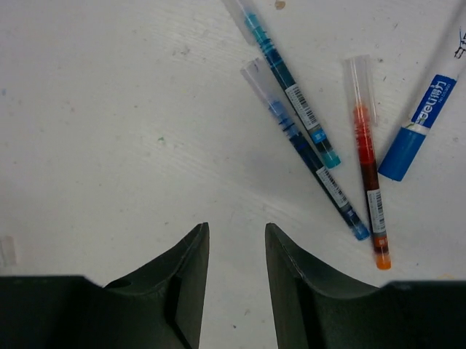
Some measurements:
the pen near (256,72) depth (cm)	20
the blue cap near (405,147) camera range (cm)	18
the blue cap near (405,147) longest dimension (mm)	32
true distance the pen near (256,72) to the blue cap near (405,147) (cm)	11
